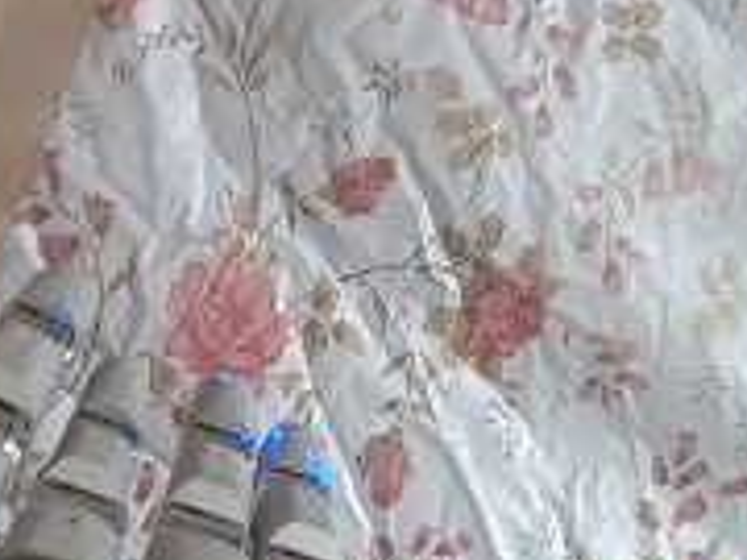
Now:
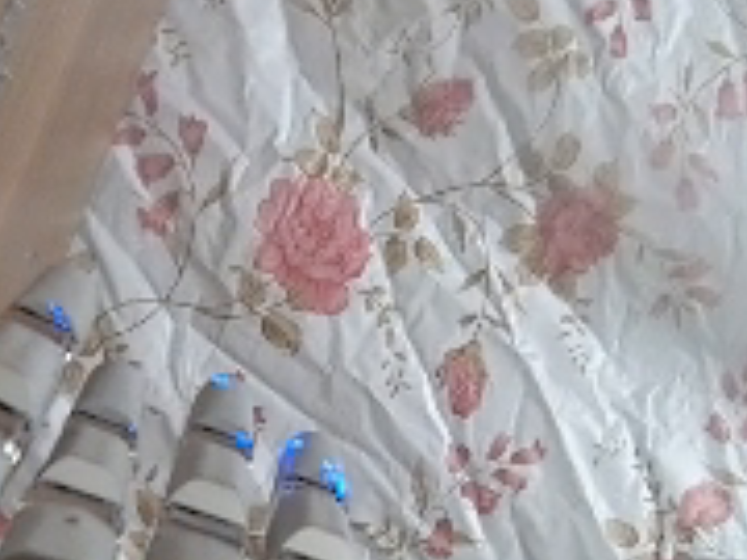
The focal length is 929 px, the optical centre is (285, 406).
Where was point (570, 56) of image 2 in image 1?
[493, 134]
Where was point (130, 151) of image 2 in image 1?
[33, 231]
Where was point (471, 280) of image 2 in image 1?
[393, 364]
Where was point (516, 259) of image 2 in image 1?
[441, 342]
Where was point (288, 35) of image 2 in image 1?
[201, 110]
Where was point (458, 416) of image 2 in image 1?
[380, 508]
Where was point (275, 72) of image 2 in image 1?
[188, 149]
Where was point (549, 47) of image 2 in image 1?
[472, 126]
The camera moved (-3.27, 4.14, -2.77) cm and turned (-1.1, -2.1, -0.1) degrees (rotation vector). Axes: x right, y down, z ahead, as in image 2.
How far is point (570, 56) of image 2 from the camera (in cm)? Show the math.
In image 1: (493, 134)
Lens distortion: small, but non-square pixels can throw off triangulation
Estimated depth: about 59.8 cm
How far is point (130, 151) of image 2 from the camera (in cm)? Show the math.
In image 1: (33, 231)
Lens distortion: small, but non-square pixels can throw off triangulation
Estimated depth: about 58.6 cm
